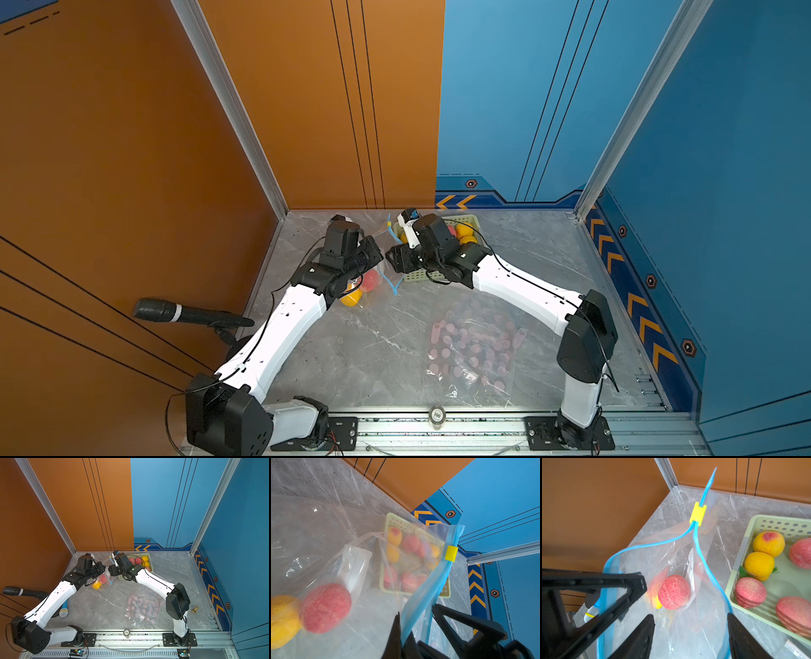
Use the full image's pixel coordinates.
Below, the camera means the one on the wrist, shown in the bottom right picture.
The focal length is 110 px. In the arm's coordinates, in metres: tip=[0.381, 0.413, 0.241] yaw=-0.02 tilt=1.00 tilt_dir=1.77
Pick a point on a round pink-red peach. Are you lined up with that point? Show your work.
Round pink-red peach: pixel (673, 592)
Where the gripper would land if lowered vertically: (719, 622)
Offset right in the picture: about -0.078 m
Offset up in the picture: about 0.052 m
Picture right, in the arm's axes = (cos(yaw), sin(yaw)) = (cos(-0.02), sin(-0.02)) = (1.000, -0.020)
Picture up, in the arm's axes = (-sin(yaw), cos(yaw)) = (0.020, 1.000)
Move = offset right * picture right + offset up * picture up = -0.078 * (1.000, -0.020) + 0.052 * (0.020, 1.000) = (-0.077, 0.054) m
Target = tip + move = (0.381, 0.413) + (-0.077, 0.054) = (0.304, 0.467) m
Distance to move = sqrt((-0.077)^2 + 0.054^2) = 0.094 m
Lined up (within 0.02 m)? 0.094 >= 0.02, so no
